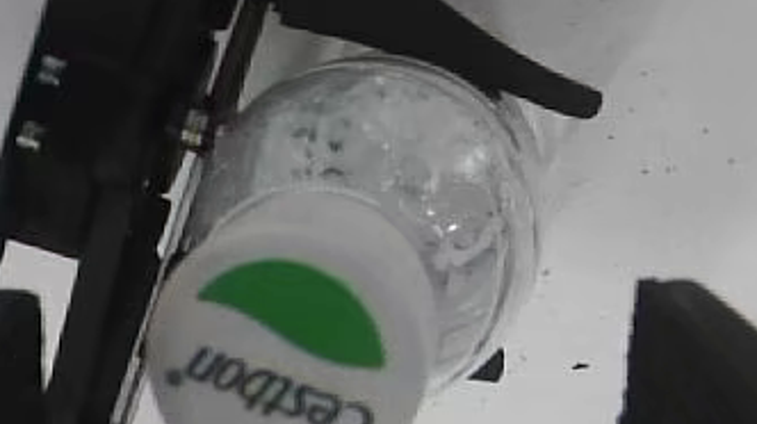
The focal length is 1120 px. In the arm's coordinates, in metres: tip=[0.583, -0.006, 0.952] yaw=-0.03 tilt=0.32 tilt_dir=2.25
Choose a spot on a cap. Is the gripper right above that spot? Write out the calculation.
Cap: pixel (288, 340)
Where the gripper would land: (338, 368)
Error right in the picture ≈ -0.005 m
Error up in the picture ≈ 0.003 m
Picture right, in the arm's axes = (cos(yaw), sin(yaw)) = (cos(-0.03), sin(-0.03)) = (1.000, -0.030)
Picture up, in the arm's axes = (-sin(yaw), cos(yaw)) = (0.030, 1.000)
Move = error right × picture right + error up × picture up = -0.005 × (1.000, -0.030) + 0.003 × (0.030, 1.000) = (-0.005, 0.003) m
Target = tip + move = (0.583, -0.006) + (-0.005, 0.003) = (0.578, -0.003) m
Length of the move = √((-0.005)² + 0.003²) = 0.006 m
Lined up (within 0.02 m)? 0.006 < 0.02, so yes
